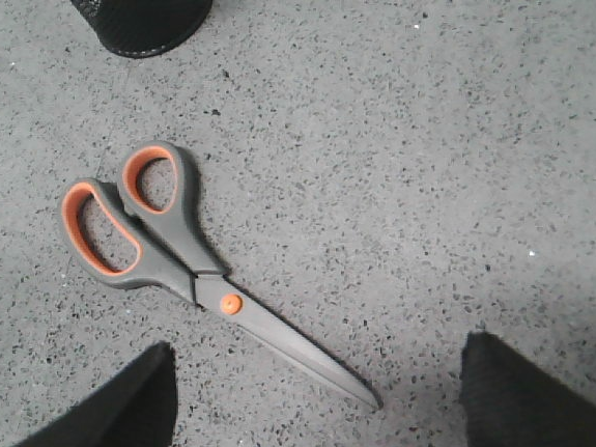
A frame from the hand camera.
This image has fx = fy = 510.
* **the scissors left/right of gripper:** Left
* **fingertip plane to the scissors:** 13.6cm
